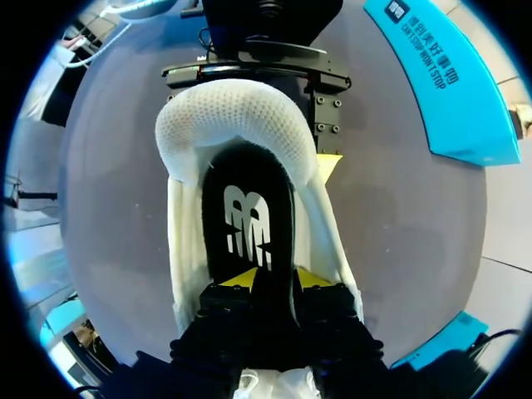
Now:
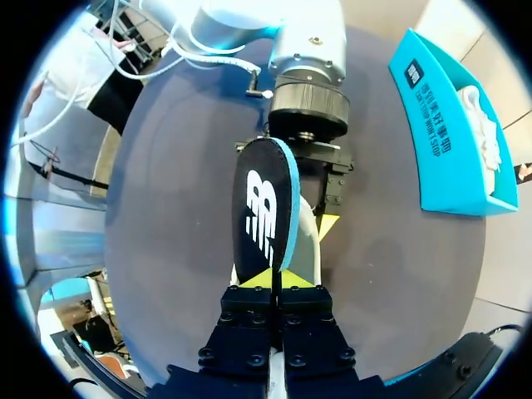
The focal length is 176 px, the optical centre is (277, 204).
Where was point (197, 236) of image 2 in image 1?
[140, 223]
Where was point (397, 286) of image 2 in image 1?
[415, 250]
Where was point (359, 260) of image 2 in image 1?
[369, 222]
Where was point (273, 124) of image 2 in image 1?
[208, 5]
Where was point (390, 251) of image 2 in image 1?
[404, 206]
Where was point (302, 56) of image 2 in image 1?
out of view
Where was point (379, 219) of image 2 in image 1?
[386, 162]
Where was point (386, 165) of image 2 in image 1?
[381, 97]
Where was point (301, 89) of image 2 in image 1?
out of view
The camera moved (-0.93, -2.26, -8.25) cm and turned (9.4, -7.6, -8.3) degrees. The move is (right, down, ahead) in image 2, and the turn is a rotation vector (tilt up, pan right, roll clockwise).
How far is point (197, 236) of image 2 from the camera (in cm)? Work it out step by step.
Same point in image 1: (140, 223)
Lens distortion: too large to triangulate
Depth ≈ 24.1 cm
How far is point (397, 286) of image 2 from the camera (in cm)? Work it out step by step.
Same point in image 1: (415, 250)
Lens distortion: too large to triangulate
Depth ≈ 21.5 cm
